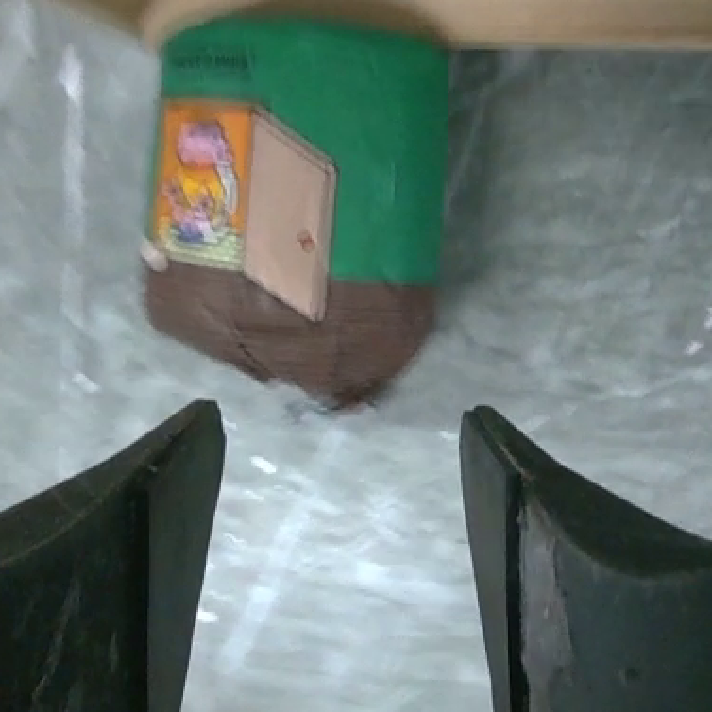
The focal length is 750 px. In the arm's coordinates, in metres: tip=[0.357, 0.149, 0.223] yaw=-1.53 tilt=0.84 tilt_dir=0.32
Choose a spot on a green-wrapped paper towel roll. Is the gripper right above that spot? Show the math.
Green-wrapped paper towel roll: pixel (295, 214)
Going straight down, the gripper lands at: (496, 325)
Gap right in the picture ≈ -0.057 m
Gap up in the picture ≈ 0.046 m
Picture right, in the arm's axes = (cos(yaw), sin(yaw)) = (cos(-1.53), sin(-1.53)) = (0.041, -0.999)
Picture up, in the arm's axes = (-sin(yaw), cos(yaw)) = (0.999, 0.041)
Move = gap right × picture right + gap up × picture up = -0.057 × (0.041, -0.999) + 0.046 × (0.999, 0.041) = (0.044, 0.059) m
Goal = tip + move = (0.357, 0.149) + (0.044, 0.059) = (0.401, 0.208) m
Distance to move = √(0.044² + 0.059²) = 0.074 m
Lined up (within 0.02 m)? 0.074 ≥ 0.02, so no
